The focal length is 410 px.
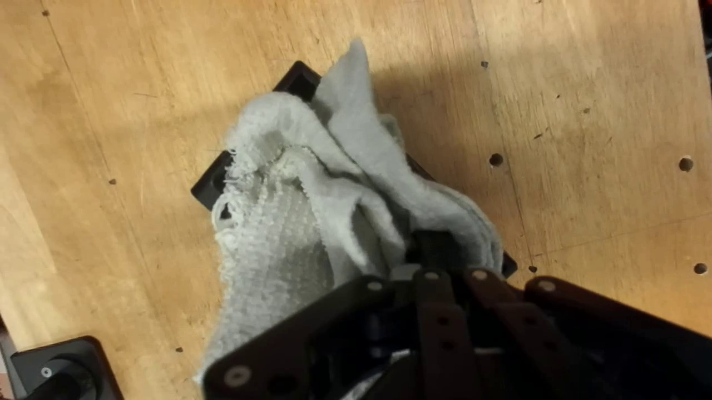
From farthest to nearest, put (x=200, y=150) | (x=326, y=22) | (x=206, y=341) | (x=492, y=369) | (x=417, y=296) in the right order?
(x=206, y=341) → (x=200, y=150) → (x=326, y=22) → (x=417, y=296) → (x=492, y=369)

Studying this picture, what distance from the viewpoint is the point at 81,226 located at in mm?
344

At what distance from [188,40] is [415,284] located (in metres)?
0.279

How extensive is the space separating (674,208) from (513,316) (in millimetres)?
283

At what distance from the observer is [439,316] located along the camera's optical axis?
0.323ft

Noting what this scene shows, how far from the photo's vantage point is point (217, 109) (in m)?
0.316

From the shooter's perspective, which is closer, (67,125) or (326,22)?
(326,22)

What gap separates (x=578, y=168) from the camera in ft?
0.992

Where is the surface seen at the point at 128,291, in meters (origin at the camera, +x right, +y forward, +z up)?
(-0.198, 0.352, -0.077)

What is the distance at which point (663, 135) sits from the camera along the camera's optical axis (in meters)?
0.293

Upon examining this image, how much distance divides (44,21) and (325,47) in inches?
8.66

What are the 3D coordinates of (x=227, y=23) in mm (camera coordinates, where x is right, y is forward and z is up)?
(-97, 304, 134)

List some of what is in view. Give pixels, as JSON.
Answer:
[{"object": "cloth", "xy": [278, 239]}]

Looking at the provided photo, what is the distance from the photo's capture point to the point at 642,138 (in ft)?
0.966

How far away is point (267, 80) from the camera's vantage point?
0.309 m

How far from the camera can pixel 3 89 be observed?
32.8 cm

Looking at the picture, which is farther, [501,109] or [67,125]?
[67,125]

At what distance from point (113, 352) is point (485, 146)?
36.5 centimetres
